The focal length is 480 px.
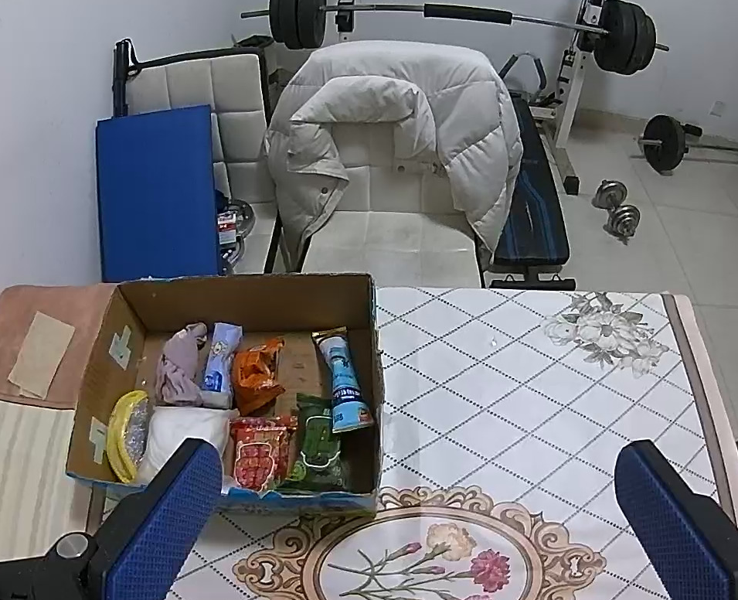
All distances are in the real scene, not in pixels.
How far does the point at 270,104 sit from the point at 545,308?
0.823m

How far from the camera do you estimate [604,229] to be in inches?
68.48

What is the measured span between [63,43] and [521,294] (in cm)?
102.6

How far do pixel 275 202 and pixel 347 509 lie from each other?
90.8 cm

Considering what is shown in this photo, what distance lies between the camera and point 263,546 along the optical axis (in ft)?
1.481

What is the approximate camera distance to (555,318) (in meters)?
0.618

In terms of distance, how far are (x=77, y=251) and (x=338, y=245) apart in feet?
2.031

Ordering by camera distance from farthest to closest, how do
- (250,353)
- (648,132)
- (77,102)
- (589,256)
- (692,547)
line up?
(648,132) → (589,256) → (77,102) → (250,353) → (692,547)

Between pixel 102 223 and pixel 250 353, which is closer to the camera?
pixel 250 353

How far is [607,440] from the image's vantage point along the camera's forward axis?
1.663 ft

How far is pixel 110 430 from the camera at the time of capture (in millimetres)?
477

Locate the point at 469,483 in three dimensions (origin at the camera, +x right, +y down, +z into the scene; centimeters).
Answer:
(10.8, 20.3, 48.9)

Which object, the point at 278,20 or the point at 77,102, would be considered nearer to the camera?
the point at 77,102

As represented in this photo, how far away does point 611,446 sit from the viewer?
0.501 meters

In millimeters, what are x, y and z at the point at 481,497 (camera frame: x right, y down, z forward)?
(120, 217, 478)

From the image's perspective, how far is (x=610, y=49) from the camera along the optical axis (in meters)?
1.502

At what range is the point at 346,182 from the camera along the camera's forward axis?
108.7 centimetres
